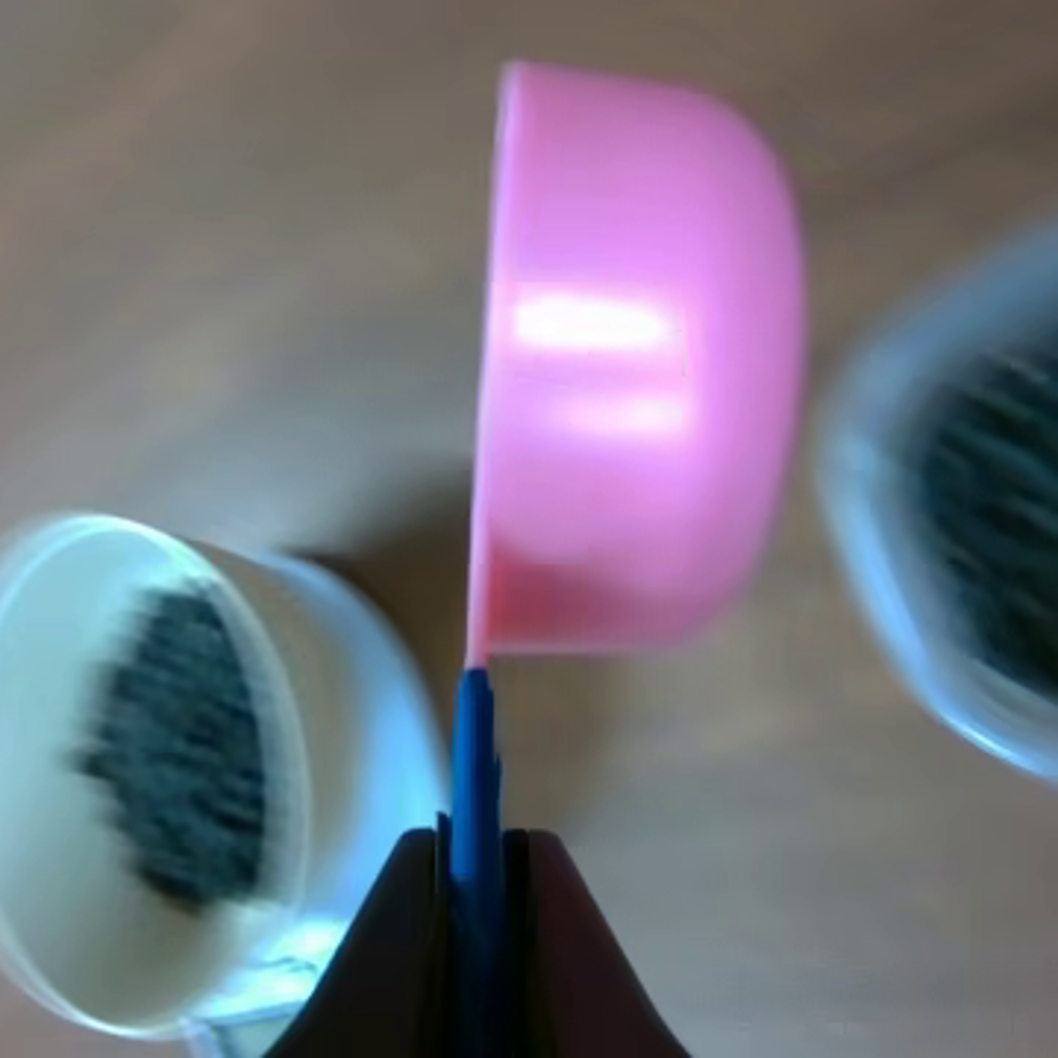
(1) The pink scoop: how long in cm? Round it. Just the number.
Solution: 6
